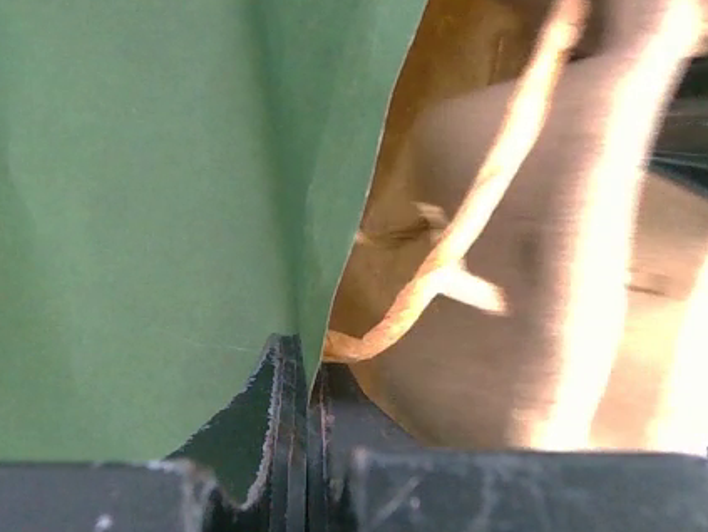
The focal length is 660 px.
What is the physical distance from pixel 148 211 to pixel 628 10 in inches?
6.42

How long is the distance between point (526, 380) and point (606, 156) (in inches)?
1.36

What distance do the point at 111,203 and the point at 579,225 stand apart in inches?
6.69

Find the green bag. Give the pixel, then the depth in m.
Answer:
(82, 143), 0.211 m

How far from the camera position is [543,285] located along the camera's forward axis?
0.091 metres

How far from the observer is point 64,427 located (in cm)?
21.5

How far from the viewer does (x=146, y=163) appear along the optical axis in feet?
0.691

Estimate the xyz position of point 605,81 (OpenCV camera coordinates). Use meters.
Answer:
(0.031, -0.023, 0.082)

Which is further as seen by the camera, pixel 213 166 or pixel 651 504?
pixel 213 166

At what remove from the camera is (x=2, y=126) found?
206 mm

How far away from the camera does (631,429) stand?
0.531 ft

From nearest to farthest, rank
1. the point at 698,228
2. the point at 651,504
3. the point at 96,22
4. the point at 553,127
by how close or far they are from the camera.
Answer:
1. the point at 651,504
2. the point at 553,127
3. the point at 698,228
4. the point at 96,22

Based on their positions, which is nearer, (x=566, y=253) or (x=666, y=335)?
(x=566, y=253)

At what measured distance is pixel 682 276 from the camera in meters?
0.157

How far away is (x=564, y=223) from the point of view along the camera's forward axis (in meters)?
0.085

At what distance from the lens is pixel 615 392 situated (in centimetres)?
16.4

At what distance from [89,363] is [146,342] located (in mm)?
21

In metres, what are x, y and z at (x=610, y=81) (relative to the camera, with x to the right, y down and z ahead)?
(0.031, -0.023, 0.082)
